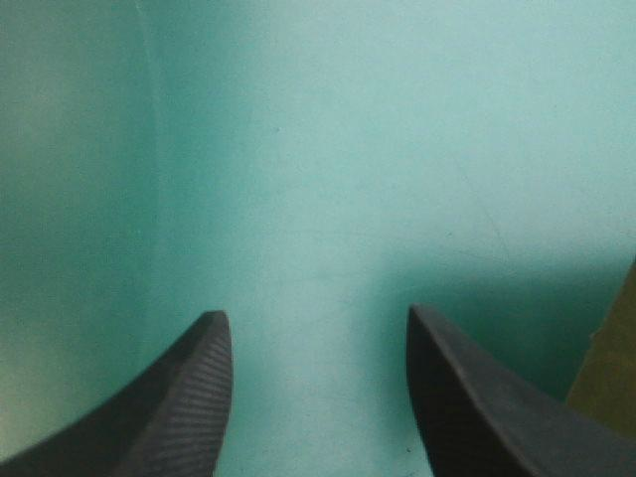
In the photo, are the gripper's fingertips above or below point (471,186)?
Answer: below
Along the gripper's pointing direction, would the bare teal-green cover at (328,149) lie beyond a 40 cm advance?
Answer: no
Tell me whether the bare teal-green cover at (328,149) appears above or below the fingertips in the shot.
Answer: above
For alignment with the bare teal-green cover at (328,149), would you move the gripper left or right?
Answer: right
